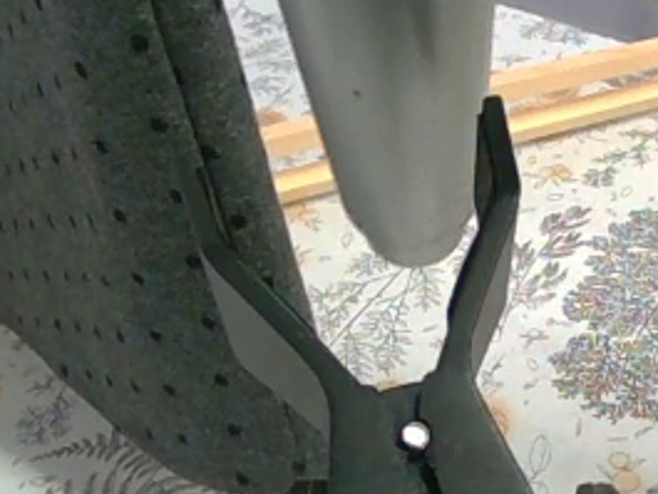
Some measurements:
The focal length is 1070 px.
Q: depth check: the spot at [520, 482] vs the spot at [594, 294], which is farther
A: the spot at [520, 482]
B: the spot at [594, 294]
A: B
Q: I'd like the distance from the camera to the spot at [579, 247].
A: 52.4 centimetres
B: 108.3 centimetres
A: A
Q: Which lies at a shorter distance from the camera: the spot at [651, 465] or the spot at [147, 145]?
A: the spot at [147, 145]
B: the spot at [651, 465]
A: A
